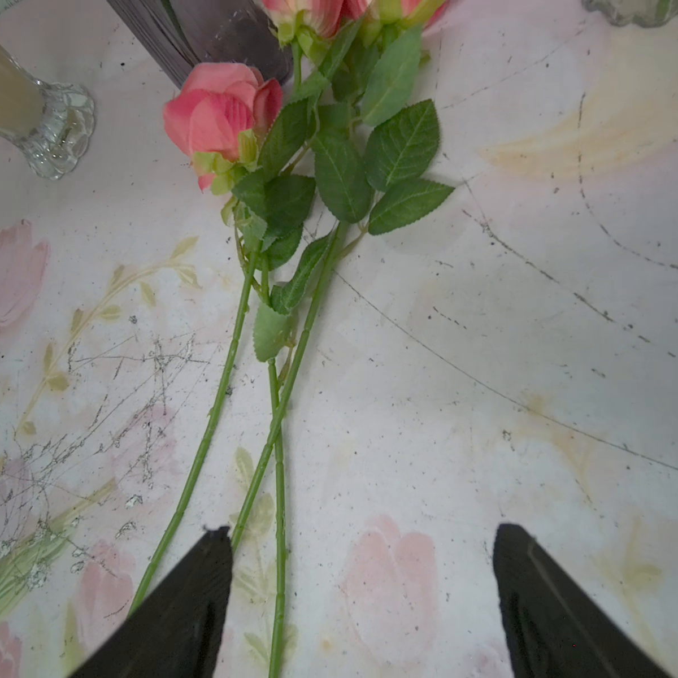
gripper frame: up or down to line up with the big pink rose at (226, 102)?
You'd move up.
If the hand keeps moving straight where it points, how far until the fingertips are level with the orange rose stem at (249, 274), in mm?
Approximately 169 millimeters.
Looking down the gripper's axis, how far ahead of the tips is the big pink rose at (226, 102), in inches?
7.9 inches.
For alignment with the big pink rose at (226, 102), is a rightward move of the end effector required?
Nope.
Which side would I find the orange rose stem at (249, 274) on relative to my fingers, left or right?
It's left for the orange rose stem at (249, 274).
